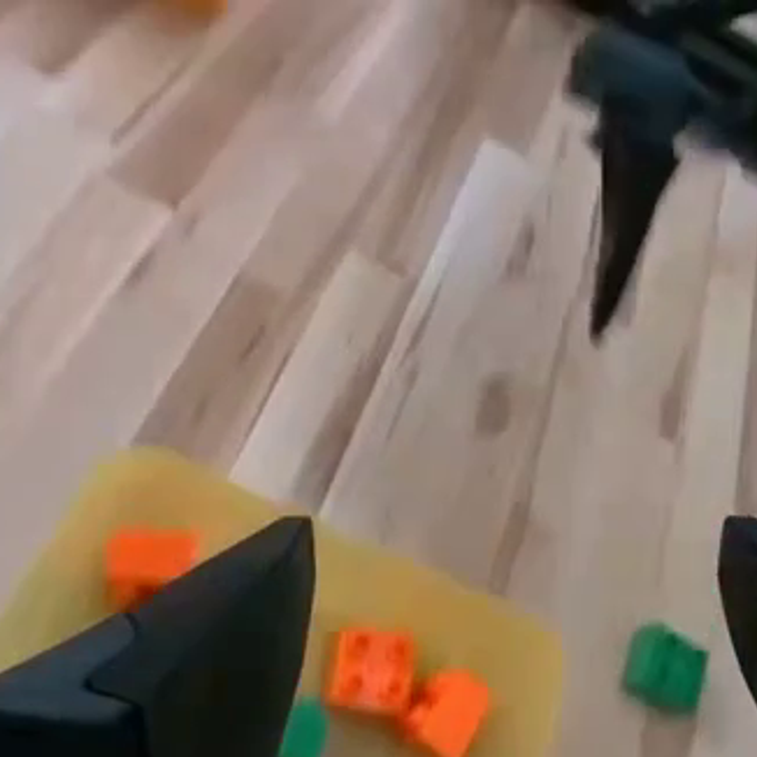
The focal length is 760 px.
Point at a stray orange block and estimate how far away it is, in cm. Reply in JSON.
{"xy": [442, 721], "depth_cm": 29.8}
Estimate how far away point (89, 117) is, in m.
0.399
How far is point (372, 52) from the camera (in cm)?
50.4
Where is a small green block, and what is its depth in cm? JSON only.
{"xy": [303, 741], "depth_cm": 27.8}
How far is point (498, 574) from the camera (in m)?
0.370
